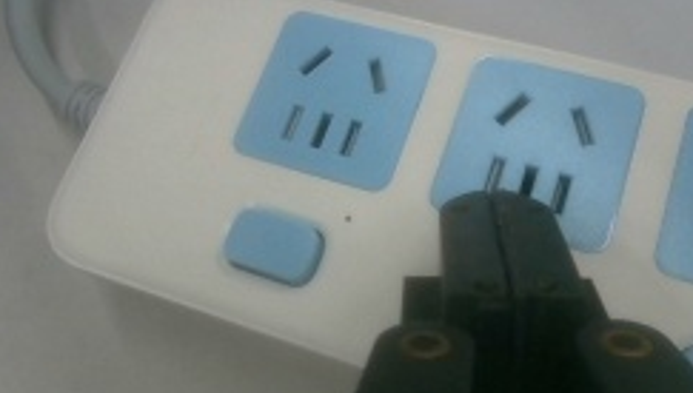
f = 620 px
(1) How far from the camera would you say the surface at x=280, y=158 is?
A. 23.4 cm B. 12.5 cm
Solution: B.
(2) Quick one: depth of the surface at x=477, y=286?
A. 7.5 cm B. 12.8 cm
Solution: A.
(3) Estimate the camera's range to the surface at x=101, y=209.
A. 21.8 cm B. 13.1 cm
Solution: B.
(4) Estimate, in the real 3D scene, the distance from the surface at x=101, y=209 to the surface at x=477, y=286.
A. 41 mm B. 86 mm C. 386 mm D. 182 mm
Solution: B.
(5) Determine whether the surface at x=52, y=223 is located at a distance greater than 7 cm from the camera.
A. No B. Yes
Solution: B.
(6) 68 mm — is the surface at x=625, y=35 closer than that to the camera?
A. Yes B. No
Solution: B.
